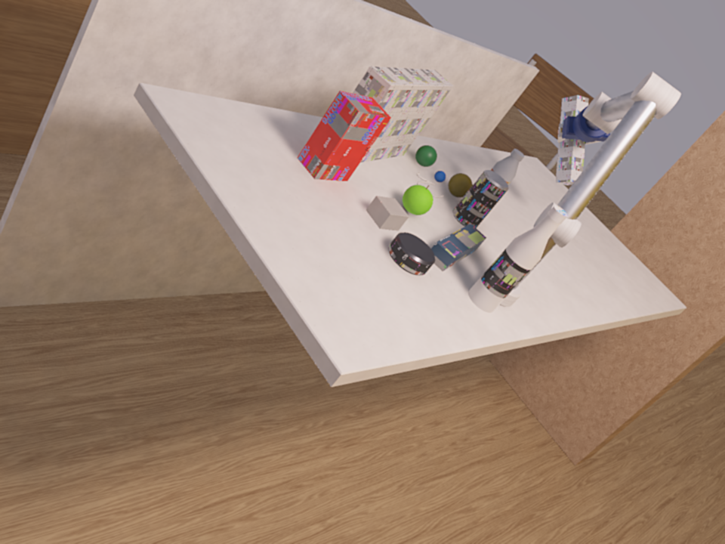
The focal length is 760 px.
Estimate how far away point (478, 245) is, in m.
1.561
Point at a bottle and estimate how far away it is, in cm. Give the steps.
Position in the image: (514, 263)
Edges: (476, 305), (562, 209)
Span in pixels = √((562 − 476)² + (305 − 209)²) = 129 px
Actual span ≈ 23.7 cm
Distance = focal length × actual span / span in pixels = 760 × 23.7 / 129 = 139.6 cm
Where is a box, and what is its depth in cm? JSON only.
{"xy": [570, 147], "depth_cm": 181.5}
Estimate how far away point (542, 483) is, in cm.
255.0
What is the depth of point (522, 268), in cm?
135.4
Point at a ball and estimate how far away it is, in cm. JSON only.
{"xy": [459, 184], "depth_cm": 172.5}
